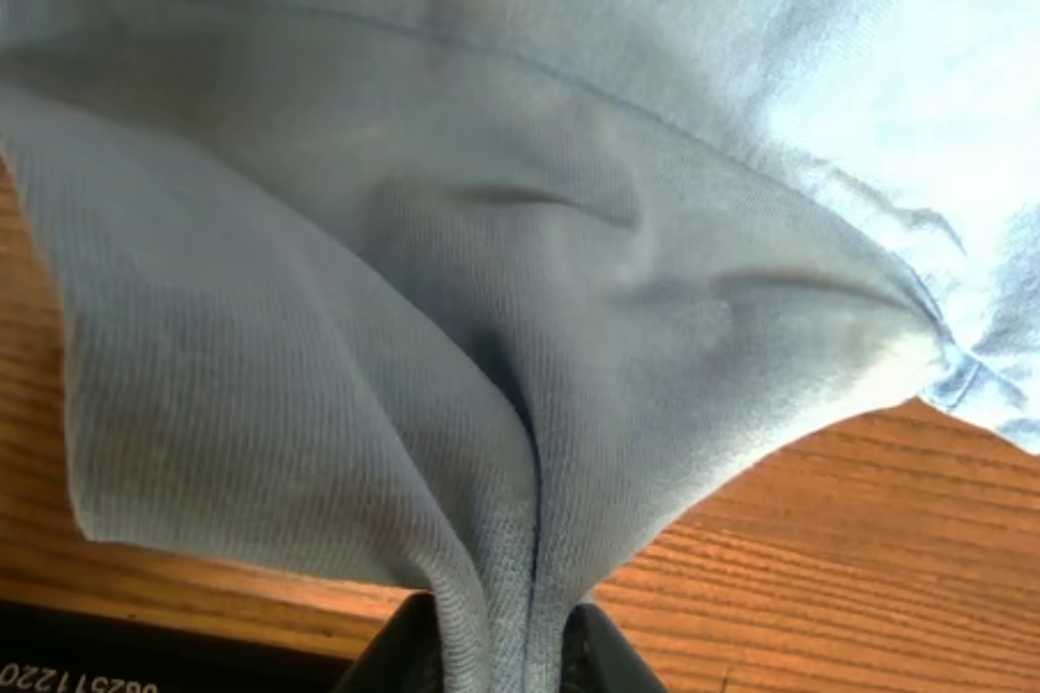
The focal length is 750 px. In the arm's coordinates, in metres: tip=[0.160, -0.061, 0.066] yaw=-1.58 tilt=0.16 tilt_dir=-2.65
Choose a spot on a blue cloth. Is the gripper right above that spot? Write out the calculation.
Blue cloth: at (518, 224)
Where the gripper would land: (481, 371)
Offset right in the picture ≈ 0.008 m
Offset up in the picture ≈ 0.023 m
Picture right, in the arm's axes = (cos(yaw), sin(yaw)) = (cos(-1.58), sin(-1.58)) = (-0.009, -1.000)
Picture up, in the arm's axes = (-sin(yaw), cos(yaw)) = (1.000, -0.009)
Move = offset right · picture right + offset up · picture up = 0.008 · (-0.009, -1.000) + 0.023 · (1.000, -0.009) = (0.023, -0.008) m
Target = tip + move = (0.160, -0.061) + (0.023, -0.008) = (0.183, -0.069) m
Distance to move = √(0.023² + (-0.008)²) = 0.024 m
Lined up (within 0.02 m)? 0.024 ≥ 0.02, so no
